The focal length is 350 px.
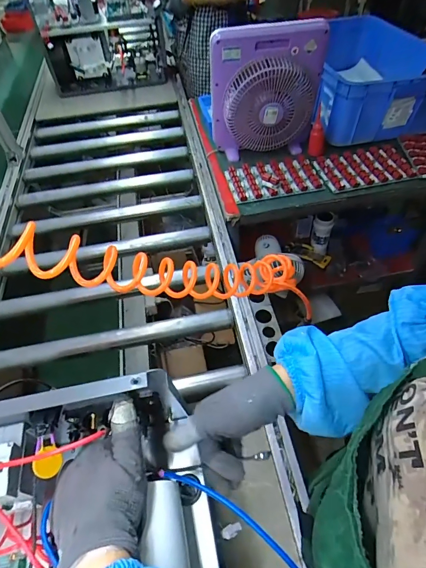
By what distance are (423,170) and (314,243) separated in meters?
0.42

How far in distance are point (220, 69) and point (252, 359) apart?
755mm

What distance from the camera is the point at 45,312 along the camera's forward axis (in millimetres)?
902

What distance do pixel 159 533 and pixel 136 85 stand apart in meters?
1.73

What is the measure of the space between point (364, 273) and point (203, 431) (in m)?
1.14

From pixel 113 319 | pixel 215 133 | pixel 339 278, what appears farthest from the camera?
pixel 339 278

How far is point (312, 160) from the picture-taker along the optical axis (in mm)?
1078

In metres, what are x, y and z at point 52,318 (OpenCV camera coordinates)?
(-0.420, 0.089, 0.926)

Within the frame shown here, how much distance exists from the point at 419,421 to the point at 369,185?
35.27 inches

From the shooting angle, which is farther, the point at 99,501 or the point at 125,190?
the point at 125,190

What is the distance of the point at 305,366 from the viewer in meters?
0.36

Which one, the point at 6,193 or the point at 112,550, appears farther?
the point at 6,193

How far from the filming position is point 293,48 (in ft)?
2.98

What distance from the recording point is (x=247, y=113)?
99.3 cm

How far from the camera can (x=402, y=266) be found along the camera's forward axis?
1.30 m

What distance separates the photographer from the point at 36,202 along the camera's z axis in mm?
1151

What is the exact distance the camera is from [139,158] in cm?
127.6

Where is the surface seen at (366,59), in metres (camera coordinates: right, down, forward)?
(0.603, -0.881, 1.389)

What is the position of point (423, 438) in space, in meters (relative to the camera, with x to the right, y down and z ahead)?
(0.133, 0.097, 0.223)

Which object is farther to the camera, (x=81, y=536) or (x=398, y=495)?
(x=81, y=536)

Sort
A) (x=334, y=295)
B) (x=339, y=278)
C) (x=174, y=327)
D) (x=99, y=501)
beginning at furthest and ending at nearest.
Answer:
(x=334, y=295) > (x=339, y=278) > (x=174, y=327) > (x=99, y=501)

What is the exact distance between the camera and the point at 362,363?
36.8 cm

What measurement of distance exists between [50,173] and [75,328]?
1.942 feet
